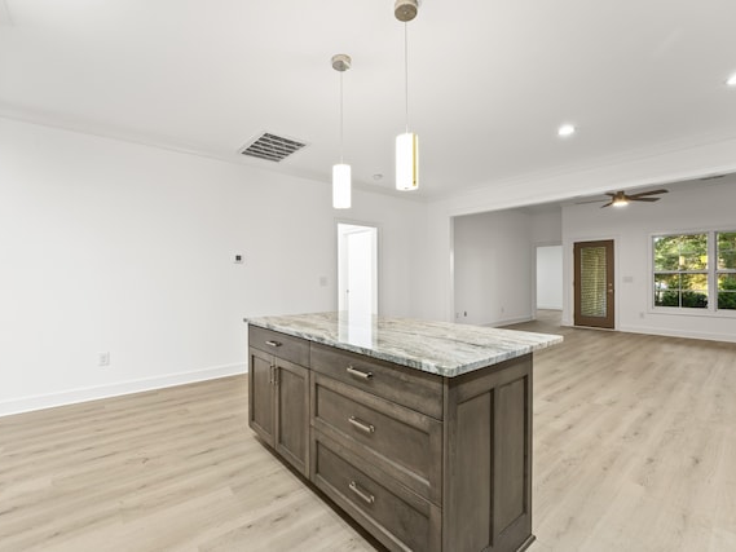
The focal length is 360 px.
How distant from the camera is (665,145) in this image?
13.6 ft

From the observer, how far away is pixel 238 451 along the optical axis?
8.02ft

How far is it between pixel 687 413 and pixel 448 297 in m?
3.65

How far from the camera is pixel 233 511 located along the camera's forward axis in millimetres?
1843

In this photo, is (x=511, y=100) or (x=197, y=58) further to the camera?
(x=511, y=100)

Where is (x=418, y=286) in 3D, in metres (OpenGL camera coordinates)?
(0.91, -0.19, -6.67)

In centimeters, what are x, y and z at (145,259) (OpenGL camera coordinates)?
(-233, 18, -370)

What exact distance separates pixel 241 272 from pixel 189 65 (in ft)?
7.87

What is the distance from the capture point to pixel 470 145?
415cm

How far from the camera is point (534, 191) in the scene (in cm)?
534

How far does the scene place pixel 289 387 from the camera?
7.05ft

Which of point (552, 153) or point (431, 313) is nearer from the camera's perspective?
point (552, 153)

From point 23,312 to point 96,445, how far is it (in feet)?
5.01

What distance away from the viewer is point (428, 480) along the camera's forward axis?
133 centimetres

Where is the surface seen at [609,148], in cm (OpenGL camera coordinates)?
(276, 147, -427)

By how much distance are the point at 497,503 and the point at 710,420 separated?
8.97 ft

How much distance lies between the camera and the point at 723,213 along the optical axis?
6564 millimetres

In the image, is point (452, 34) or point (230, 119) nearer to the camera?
point (452, 34)

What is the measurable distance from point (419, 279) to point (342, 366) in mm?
5093

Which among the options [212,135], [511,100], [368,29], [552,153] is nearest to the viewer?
[368,29]

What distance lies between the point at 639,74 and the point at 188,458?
13.7 feet

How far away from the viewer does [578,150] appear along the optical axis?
4351 millimetres

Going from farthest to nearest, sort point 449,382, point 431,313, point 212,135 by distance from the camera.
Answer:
point 431,313, point 212,135, point 449,382
